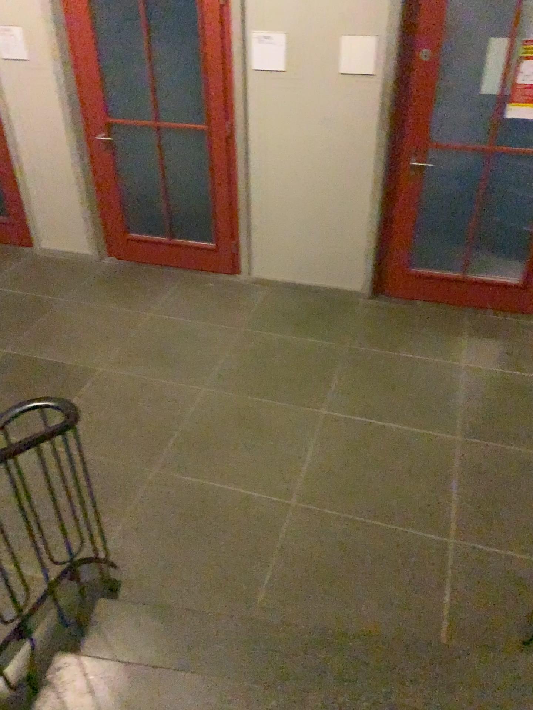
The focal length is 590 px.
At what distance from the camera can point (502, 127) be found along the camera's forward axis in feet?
11.6

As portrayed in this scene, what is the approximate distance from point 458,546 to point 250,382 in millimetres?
1519

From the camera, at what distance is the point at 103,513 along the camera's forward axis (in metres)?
2.82

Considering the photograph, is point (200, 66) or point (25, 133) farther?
point (25, 133)

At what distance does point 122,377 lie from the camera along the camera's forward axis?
12.0 feet

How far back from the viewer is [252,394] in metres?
3.51

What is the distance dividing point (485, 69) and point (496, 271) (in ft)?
4.23

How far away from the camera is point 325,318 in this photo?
416cm

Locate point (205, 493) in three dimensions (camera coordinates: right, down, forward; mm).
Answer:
(-293, 717, 2887)

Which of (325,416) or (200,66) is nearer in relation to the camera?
(325,416)

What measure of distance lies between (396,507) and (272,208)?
7.58 feet

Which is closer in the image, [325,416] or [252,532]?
[252,532]

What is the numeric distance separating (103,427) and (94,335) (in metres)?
0.97

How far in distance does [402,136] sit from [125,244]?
2.32m

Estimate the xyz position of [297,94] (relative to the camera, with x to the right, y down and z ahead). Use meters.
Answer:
(0.20, -1.59, 3.70)

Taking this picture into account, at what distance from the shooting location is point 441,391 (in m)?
3.49

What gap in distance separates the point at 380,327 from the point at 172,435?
1670mm

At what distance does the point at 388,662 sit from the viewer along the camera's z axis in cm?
206

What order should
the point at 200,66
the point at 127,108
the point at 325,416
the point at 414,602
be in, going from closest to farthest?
the point at 414,602
the point at 325,416
the point at 200,66
the point at 127,108

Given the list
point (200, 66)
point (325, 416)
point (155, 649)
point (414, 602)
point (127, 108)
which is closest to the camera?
point (155, 649)

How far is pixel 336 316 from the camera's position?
13.7 feet

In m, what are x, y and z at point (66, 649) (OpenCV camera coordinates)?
(-0.71, 1.08, 2.11)

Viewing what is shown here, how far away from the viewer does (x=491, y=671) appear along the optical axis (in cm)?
203
